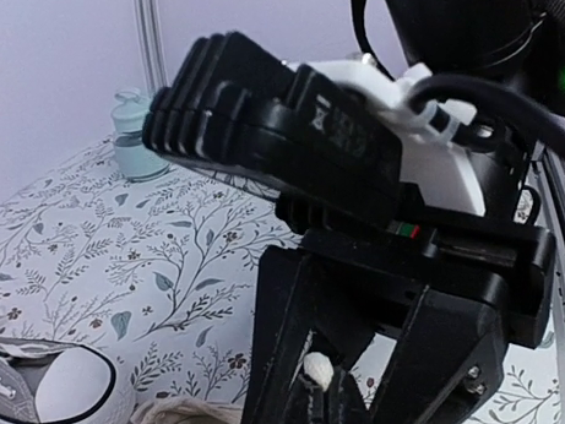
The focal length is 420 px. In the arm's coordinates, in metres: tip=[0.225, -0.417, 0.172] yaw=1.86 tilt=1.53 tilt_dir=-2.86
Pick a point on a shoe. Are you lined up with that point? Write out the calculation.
Shoe: at (56, 396)
Spot straight below the gripper: below the picture
Offset right in the picture ≈ -0.172 m
Offset up in the picture ≈ 0.056 m
Picture right, in the arm's axes = (cos(yaw), sin(yaw)) = (cos(1.86), sin(1.86)) = (-0.285, 0.958)
Picture up, in the arm's axes = (-sin(yaw), cos(yaw)) = (-0.958, -0.285)
Move = offset right × picture right + offset up × picture up = -0.172 × (-0.285, 0.958) + 0.056 × (-0.958, -0.285) = (-0.005, -0.181) m
Target = tip + move = (0.225, -0.417) + (-0.005, -0.181) = (0.220, -0.598) m
Distance to move = √((-0.005)² + (-0.181)²) = 0.181 m
Lined up (within 0.02 m)? 0.181 ≥ 0.02, so no
